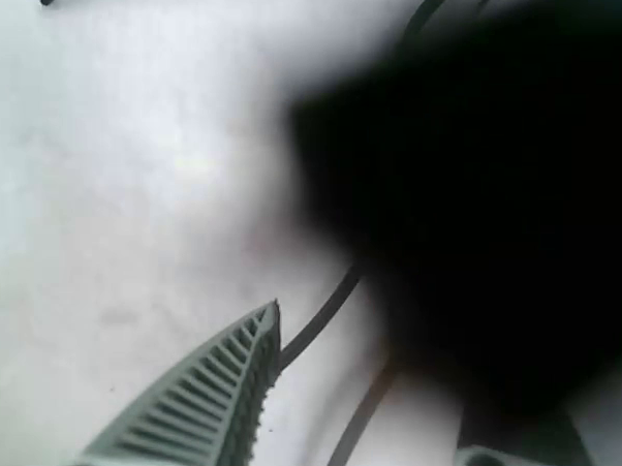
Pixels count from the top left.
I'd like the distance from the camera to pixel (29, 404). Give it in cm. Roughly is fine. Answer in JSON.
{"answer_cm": 14}
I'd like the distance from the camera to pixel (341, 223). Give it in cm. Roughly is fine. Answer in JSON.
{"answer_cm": 14}
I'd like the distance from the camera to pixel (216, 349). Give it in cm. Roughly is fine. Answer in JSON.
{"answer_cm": 11}
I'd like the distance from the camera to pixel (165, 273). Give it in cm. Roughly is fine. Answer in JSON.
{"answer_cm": 14}
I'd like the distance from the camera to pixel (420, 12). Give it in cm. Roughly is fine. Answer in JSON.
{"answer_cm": 13}
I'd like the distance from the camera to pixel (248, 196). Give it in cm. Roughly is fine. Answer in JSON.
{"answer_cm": 14}
